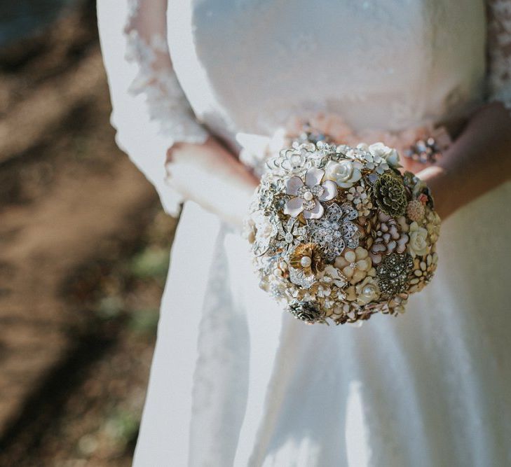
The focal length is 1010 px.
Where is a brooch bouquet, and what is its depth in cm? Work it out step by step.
Position in the image: (342, 231)
Opposite edges: (255, 192), (432, 273)
Size in pixels = √((432 - 255)² + (273 - 192)²) = 195 px
Physical size ≈ 20.0 cm
Distance from the camera = focal length × physical size / size in pixels = 1010 × 20.0 / 195 = 103.6 cm
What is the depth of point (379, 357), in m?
1.16
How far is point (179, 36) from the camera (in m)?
1.24
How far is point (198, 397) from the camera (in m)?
1.22
